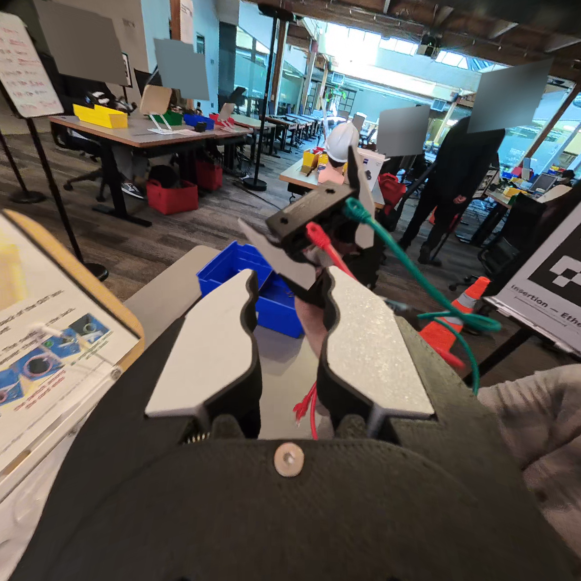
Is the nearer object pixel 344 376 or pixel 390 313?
pixel 344 376

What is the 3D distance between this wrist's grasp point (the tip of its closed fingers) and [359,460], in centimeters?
10.5

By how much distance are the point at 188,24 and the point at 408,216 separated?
4317 millimetres

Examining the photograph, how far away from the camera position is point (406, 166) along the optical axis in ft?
8.737

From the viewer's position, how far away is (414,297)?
2.324 m

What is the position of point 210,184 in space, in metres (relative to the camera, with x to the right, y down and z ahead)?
(-1.066, -1.418, 3.258)

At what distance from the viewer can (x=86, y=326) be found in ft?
0.958

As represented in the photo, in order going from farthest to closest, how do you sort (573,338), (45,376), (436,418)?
(573,338) → (45,376) → (436,418)

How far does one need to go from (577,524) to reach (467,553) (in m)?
0.424

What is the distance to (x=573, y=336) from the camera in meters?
0.516

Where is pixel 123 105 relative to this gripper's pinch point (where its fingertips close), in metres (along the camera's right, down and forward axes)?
(-1.544, -1.702, 2.113)

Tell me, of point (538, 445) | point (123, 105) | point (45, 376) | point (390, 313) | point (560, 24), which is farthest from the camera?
point (560, 24)

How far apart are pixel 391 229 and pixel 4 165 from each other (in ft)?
13.791

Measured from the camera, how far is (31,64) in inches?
41.03

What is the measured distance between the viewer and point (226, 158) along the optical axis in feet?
13.121

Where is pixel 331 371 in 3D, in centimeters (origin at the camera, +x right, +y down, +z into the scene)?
(1.2, 2.4, 7.1)

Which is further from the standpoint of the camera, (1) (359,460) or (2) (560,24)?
(2) (560,24)

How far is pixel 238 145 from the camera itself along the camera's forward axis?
14.443 feet

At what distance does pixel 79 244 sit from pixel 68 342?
2.159m

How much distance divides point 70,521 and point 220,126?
4033 millimetres

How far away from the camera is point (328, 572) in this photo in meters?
0.037

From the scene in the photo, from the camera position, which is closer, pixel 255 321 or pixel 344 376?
pixel 344 376

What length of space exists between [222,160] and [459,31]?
5.217 m

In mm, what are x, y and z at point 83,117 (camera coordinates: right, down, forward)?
(-1624, -1363, 1917)

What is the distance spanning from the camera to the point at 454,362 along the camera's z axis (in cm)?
39.5

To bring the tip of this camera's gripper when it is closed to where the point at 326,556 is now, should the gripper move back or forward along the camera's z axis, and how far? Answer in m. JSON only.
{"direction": "back", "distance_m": 0.105}

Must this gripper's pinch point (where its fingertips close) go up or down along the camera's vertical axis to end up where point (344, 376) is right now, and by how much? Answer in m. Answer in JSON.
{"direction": "down", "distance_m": 0.035}
